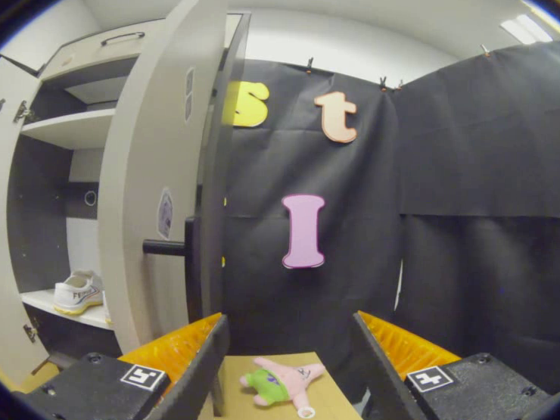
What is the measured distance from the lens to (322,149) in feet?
3.063

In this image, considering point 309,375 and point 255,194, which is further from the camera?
point 255,194

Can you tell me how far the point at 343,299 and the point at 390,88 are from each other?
3.728ft

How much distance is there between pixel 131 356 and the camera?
0.078 m

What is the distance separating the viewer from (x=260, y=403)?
463 mm

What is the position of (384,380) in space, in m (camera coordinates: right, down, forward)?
(0.045, 0.082, 0.072)

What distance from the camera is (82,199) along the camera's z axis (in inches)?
21.38

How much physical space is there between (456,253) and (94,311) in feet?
3.504

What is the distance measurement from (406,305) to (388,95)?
42.75 inches

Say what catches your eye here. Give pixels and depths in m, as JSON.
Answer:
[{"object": "black cloth wall", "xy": [483, 211], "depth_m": 0.571}]

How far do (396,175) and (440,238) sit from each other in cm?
35.2

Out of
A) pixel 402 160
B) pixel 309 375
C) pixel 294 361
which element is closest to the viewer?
pixel 309 375

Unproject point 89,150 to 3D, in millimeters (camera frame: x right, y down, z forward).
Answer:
(-579, -218, 544)

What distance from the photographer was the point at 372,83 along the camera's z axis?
3.143 ft

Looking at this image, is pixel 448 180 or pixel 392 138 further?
pixel 392 138

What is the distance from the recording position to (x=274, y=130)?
3.006 feet

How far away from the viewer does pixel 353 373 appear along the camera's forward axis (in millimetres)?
893

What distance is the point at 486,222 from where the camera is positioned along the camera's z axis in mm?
562
